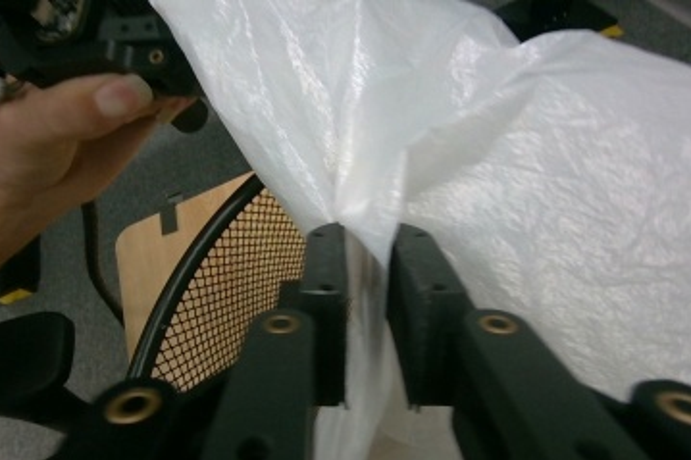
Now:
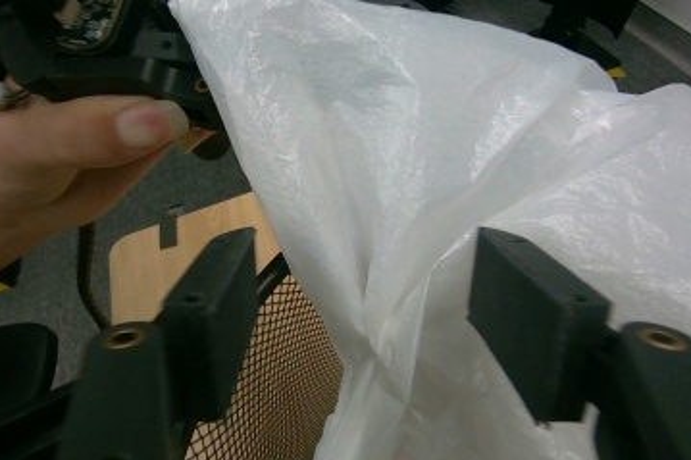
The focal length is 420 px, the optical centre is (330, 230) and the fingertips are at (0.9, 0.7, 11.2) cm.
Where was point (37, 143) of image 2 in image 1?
[36, 124]
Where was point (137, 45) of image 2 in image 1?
[101, 31]
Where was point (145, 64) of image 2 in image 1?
[108, 45]
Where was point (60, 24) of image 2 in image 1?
[37, 21]
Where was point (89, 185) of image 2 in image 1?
[88, 164]
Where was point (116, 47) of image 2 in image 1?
[85, 35]
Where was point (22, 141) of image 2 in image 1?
[24, 125]
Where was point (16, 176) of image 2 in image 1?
[25, 156]
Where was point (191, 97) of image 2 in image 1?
[147, 68]
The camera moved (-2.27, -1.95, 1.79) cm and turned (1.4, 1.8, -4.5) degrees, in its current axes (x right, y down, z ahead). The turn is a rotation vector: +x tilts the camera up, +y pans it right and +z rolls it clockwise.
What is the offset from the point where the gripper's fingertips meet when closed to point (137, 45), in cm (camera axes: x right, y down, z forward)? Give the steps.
In image 1: (101, 31)
Lens distortion: small
With the camera's turn undone = (101, 31) rotated by (-1.4, -1.8, 4.5) degrees = (103, 22)
Parallax in x = 103 - 137 = -34 px
Pixels from centre = 103 - 330 = -227 px
Depth = (focal length * move right - pixels from centre * move ahead) / parallax = (420 * (-2.27) - (-227) * 1.79) / (-34) = (-953.4 - (-406.33)) / (-34) = -547.07 / (-34) = 16.1 cm
Right of the camera = (x - centre x) * depth / focal length = (137 - 330) * 16.1 / 420 = -7.4 cm
Down from the camera = (y - centre y) * depth / focal length = (45 - 230) * 16.1 / 420 = -7.1 cm
From the fingertips = (right, down, depth) - fingertips = (-7.4, -7.1, 16.1) - (0.9, 0.7, 11.2) = (-8.3, -7.8, 4.9) cm
Between the fingers? no
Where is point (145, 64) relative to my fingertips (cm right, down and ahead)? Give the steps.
In image 1: (108, 45)
Lens distortion: small
With the camera's turn undone = (108, 45) rotated by (-1.4, -1.8, 4.5) degrees = (108, 37)
Parallax in x = 108 - 145 = -37 px
Pixels from centre = 108 - 330 = -222 px
Depth = (focal length * move right - pixels from centre * move ahead) / parallax = (420 * (-2.27) - (-222) * 1.79) / (-37) = (-953.4 - (-397.38)) / (-37) = -556.02 / (-37) = 15.0 cm
Right of the camera = (x - centre x) * depth / focal length = (145 - 330) * 15.0 / 420 = -6.6 cm
Down from the camera = (y - centre y) * depth / focal length = (64 - 230) * 15.0 / 420 = -5.9 cm
From the fingertips = (right, down, depth) - fingertips = (-6.6, -5.9, 15.0) - (0.9, 0.7, 11.2) = (-7.5, -6.6, 3.8) cm
Between the fingers? no
